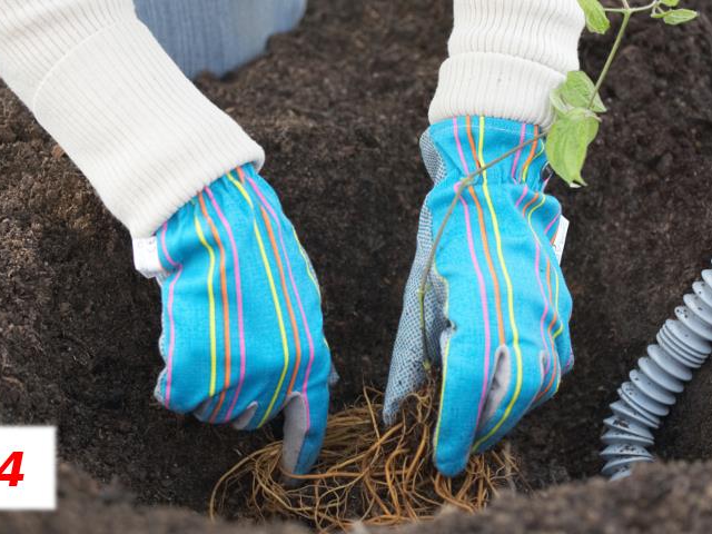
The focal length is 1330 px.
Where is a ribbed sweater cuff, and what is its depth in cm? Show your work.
Pixel: (139, 125)
Endpoints: (63, 58), (204, 185)
Span in the image = sqrt((204 - 63)**2 + (185 - 58)**2) = 190 px
True span ~ 11.1 cm
Depth = focal length * true span / span in the image = 1330 * 11.1 / 190 = 77.7 cm
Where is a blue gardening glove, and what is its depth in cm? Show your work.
Pixel: (483, 290)
Endpoints: (460, 471), (493, 120)
Span in the image = sqrt((493 - 460)**2 + (471 - 120)**2) = 353 px
True span ~ 20.8 cm
Depth = focal length * true span / span in the image = 1330 * 20.8 / 353 = 78.4 cm
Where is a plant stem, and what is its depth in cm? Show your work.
Pixel: (443, 228)
Endpoints: (423, 355), (543, 132)
Span in the image = sqrt((543 - 423)**2 + (355 - 132)**2) = 253 px
True span ~ 14.7 cm
Depth = focal length * true span / span in the image = 1330 * 14.7 / 253 = 77.3 cm
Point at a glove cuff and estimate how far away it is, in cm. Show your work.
Pixel: (483, 149)
Endpoints: (419, 145), (546, 156)
Span in the image = sqrt((546 - 419)**2 + (156 - 145)**2) = 127 px
True span ~ 8.0 cm
Depth = focal length * true span / span in the image = 1330 * 8.0 / 127 = 83.8 cm
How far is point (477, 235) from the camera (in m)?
0.798
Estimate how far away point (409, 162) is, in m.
0.968
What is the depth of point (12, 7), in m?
0.775
